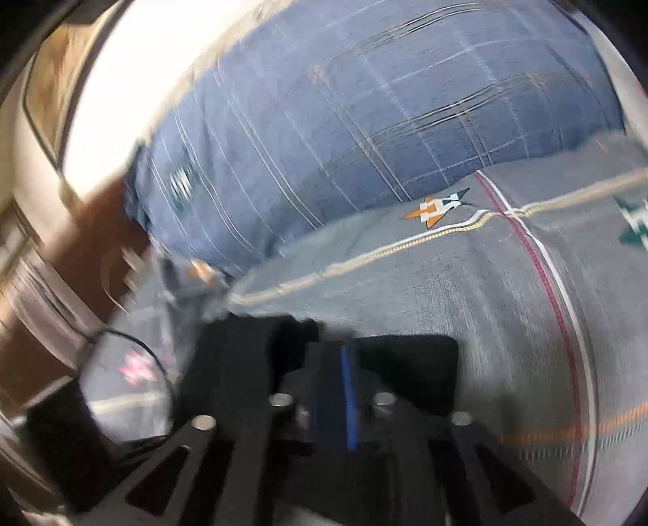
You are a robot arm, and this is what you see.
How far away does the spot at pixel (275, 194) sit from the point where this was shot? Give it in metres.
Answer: Roughly 0.419 m.
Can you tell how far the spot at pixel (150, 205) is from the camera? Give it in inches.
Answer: 21.5 in, roughly.
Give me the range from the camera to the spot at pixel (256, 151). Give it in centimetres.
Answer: The camera is 38.9 cm from the spot at pixel (256, 151).
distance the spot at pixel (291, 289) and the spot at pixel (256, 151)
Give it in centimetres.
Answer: 26.1 cm
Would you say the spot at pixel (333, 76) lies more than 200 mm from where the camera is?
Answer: Yes.
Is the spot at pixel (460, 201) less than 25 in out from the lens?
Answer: Yes.
